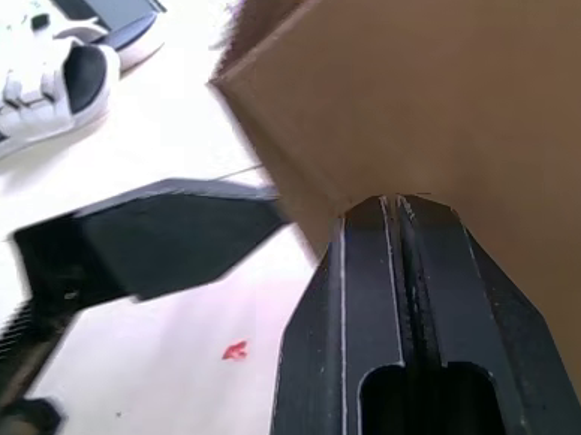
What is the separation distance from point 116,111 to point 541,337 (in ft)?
1.824

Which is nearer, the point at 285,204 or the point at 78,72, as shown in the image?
the point at 285,204

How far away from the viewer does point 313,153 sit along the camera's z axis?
0.312 ft

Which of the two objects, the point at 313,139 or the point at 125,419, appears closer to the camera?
the point at 313,139

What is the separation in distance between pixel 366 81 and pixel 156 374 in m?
0.234

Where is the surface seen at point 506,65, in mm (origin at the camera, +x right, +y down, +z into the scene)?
(37, -26, 96)

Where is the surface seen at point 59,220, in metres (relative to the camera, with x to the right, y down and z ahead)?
(-0.057, 0.000, 0.151)

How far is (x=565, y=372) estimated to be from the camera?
0.062 meters

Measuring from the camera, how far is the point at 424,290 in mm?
71

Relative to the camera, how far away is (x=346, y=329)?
66 millimetres

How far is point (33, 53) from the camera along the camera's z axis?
62.9 centimetres

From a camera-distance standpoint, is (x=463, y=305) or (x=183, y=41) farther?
(x=183, y=41)

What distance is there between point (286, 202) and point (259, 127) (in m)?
0.013

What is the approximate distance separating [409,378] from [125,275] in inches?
4.25

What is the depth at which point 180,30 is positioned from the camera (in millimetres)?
636

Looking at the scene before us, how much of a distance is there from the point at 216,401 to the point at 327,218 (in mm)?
183

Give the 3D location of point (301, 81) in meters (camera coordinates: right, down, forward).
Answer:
(0.002, -0.022, 0.093)

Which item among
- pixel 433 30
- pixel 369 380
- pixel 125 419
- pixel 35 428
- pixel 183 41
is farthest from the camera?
pixel 183 41

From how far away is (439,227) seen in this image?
8.0 centimetres

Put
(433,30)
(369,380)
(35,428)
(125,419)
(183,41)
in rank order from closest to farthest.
(369,380), (433,30), (35,428), (125,419), (183,41)

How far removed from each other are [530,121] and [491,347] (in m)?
0.051

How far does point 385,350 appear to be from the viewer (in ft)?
0.210

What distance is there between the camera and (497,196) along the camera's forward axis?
100 millimetres
